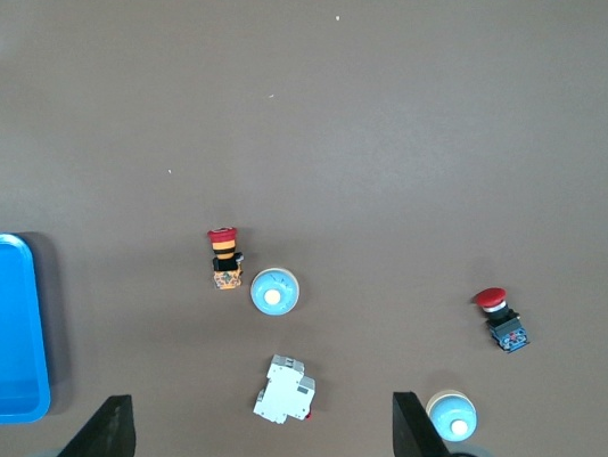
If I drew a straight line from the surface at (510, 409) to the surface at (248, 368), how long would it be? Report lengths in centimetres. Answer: 36.4 cm
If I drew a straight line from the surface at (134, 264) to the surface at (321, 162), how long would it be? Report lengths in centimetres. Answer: 29.1 cm
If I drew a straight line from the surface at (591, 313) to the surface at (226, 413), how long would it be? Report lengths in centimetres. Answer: 51.4 cm
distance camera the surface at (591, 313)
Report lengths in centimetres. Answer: 58.6 cm
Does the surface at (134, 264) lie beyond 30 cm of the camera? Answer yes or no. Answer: yes
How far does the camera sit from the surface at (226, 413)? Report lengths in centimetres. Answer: 61.2 cm
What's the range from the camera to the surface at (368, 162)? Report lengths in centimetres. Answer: 57.9 cm
